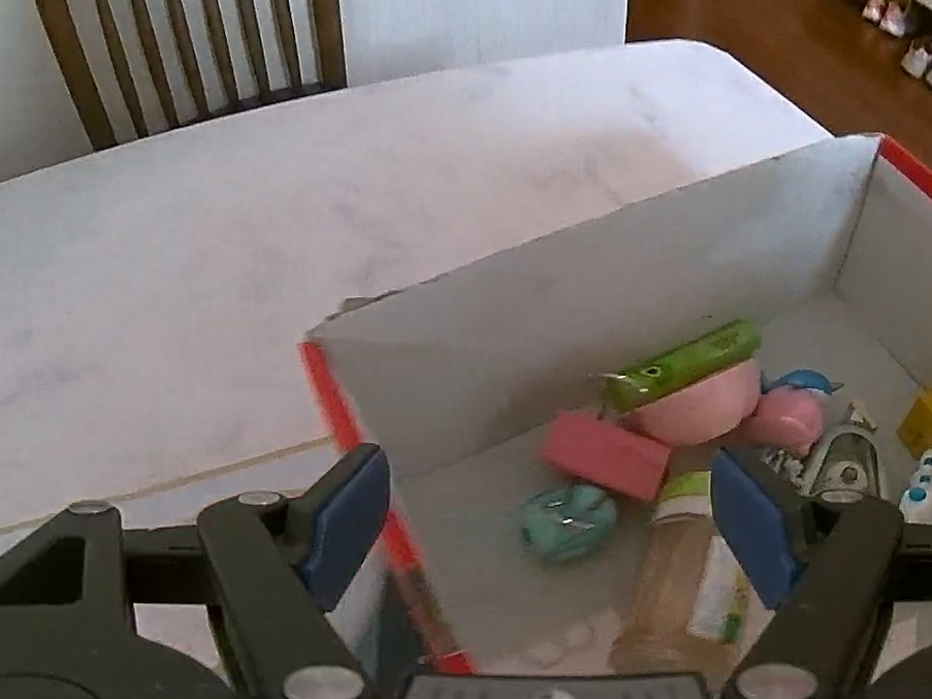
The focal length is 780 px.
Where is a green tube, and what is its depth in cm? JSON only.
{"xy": [679, 361], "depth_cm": 35.9}
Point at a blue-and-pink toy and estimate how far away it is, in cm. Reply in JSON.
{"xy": [788, 408], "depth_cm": 32.2}
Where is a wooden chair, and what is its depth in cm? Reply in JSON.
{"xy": [189, 0], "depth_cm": 101.9}
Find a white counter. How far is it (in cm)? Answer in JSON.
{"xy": [148, 258], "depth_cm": 42.9}
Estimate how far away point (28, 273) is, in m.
0.42
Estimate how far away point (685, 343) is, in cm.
37.1
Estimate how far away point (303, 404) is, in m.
0.36
